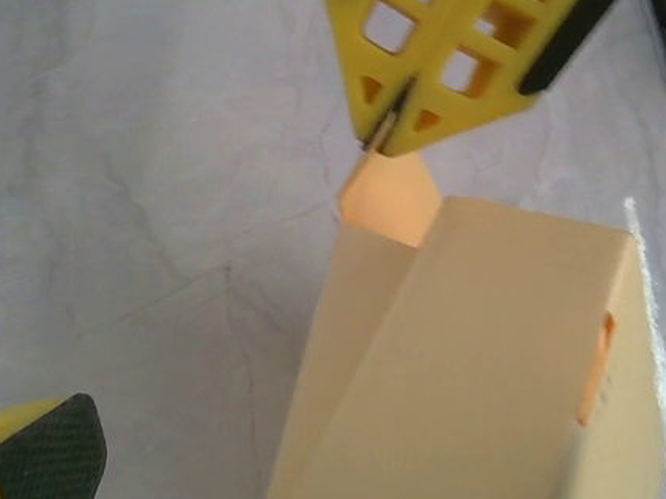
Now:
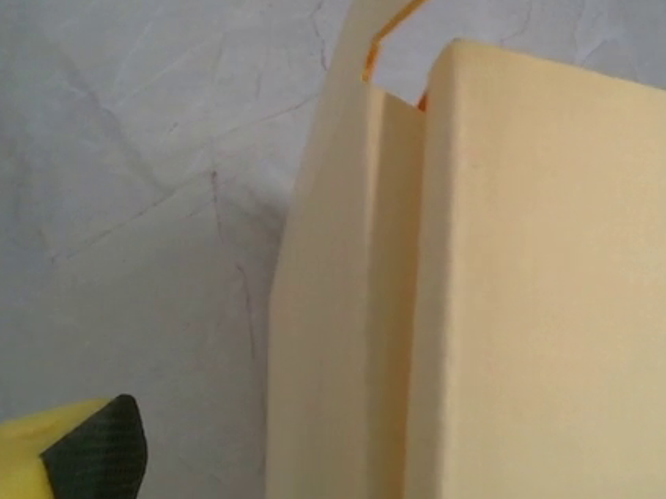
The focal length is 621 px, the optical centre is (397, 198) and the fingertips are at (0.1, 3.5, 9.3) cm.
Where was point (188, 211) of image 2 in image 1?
[202, 300]
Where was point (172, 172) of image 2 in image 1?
[191, 264]
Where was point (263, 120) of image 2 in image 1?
[273, 224]
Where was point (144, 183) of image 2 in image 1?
[165, 272]
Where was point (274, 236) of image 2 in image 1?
[279, 331]
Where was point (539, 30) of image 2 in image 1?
[509, 165]
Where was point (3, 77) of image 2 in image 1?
[49, 168]
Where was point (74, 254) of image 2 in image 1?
[99, 332]
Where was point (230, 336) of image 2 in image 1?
[233, 418]
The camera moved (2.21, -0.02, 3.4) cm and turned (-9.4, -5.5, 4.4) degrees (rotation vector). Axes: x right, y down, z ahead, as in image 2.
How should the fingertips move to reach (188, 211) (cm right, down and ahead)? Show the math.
Same point in image 1: (202, 300)
Lens distortion: small
Corrected for the turn = (202, 300) rotated by (9.4, 5.5, -4.4) degrees = (272, 208)
Parallax in x = 272 - 188 = 84 px
Pixels from centre = 272 - 397 = -125 px
Depth = (focal length * move right - pixels from centre * move ahead) / parallax = (621 * 2.21 - (-125) * 3.4) / 84 = (1372.41 - (-425)) / 84 = 1797.41 / 84 = 21.4 cm
Right of the camera = (x - centre x) * depth / focal length = (188 - 397) * 21.4 / 621 = -7.2 cm
Down from the camera = (y - centre y) * depth / focal length = (211 - 198) * 21.4 / 621 = 0.4 cm
Offset = (right, down, depth) - fingertips = (-7.2, 0.4, 21.4) - (0.1, 3.5, 9.3) = (-7.3, -3.1, 12.1) cm
Would the fingertips close on that exact spot? no
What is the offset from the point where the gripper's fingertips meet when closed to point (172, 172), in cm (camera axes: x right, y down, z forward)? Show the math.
Same point in image 1: (191, 264)
Lens distortion: small
Corrected for the turn = (191, 264) rotated by (9.4, 5.5, -4.4) degrees = (258, 174)
Parallax in x = 258 - 172 = 86 px
Pixels from centre = 258 - 397 = -139 px
Depth = (focal length * move right - pixels from centre * move ahead) / parallax = (621 * 2.21 - (-139) * 3.4) / 86 = (1372.41 - (-472.6)) / 86 = 1845.01 / 86 = 21.5 cm
Right of the camera = (x - centre x) * depth / focal length = (172 - 397) * 21.5 / 621 = -7.8 cm
Down from the camera = (y - centre y) * depth / focal length = (172 - 198) * 21.5 / 621 = -0.9 cm
Offset = (right, down, depth) - fingertips = (-7.8, -0.9, 21.5) - (0.1, 3.5, 9.3) = (-7.9, -4.4, 12.2) cm
Would the fingertips close on that exact spot? no
